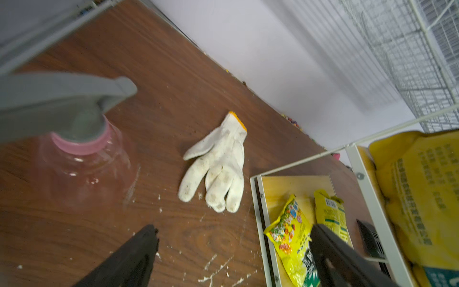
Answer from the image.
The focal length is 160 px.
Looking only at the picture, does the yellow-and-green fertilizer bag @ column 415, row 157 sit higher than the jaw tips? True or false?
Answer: true
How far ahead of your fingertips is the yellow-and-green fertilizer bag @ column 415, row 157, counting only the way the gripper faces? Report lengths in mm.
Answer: 75 millimeters
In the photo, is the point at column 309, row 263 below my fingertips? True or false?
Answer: true
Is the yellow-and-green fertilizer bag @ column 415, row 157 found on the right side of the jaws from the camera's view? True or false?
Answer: true
